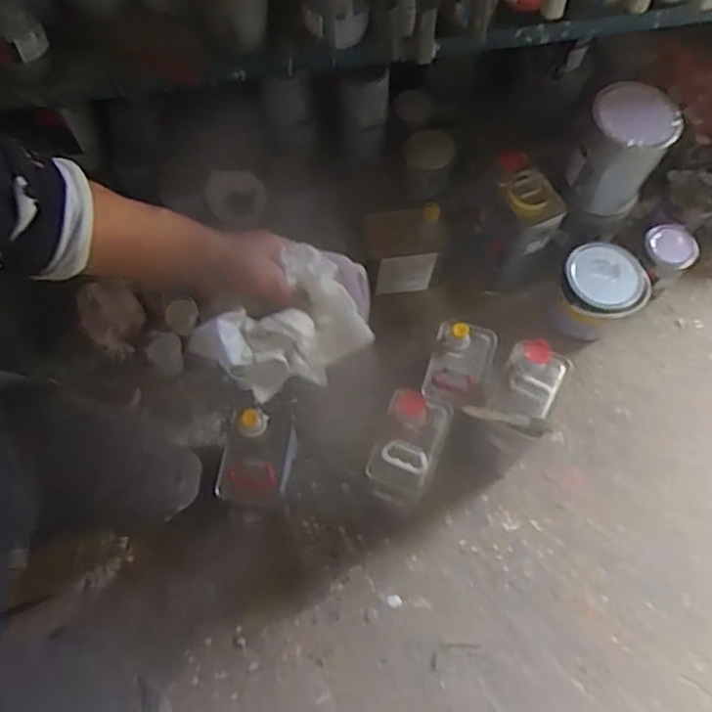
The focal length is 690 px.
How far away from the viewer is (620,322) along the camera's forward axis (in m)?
1.523

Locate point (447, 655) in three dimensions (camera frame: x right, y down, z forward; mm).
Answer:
(164, 537, 1234)

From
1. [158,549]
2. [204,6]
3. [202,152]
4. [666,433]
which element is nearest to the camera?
[204,6]

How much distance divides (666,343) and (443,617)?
0.763 m

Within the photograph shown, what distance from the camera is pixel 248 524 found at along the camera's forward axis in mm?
1298

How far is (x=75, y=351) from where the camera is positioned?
1.455 metres

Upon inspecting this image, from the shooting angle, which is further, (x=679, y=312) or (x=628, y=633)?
(x=679, y=312)

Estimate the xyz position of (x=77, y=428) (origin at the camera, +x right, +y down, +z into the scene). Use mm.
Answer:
(-311, 81, 770)

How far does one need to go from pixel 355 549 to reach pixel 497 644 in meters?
0.304

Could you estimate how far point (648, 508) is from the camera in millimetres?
1358

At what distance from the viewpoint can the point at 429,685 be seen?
1.221 metres

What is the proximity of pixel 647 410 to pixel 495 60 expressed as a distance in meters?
0.811

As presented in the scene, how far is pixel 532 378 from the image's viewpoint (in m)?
1.193

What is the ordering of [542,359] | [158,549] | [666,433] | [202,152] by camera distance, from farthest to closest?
[202,152]
[666,433]
[158,549]
[542,359]

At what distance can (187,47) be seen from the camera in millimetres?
1107

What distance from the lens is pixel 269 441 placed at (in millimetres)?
1271

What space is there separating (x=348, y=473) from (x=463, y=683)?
0.421 meters

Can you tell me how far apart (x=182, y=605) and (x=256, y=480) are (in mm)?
282

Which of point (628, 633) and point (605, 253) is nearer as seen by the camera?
point (628, 633)

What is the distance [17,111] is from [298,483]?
0.792 meters

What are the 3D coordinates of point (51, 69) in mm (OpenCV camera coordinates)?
(-454, -426, 1028)

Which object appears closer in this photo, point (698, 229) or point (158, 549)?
point (158, 549)

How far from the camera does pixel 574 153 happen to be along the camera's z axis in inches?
52.43
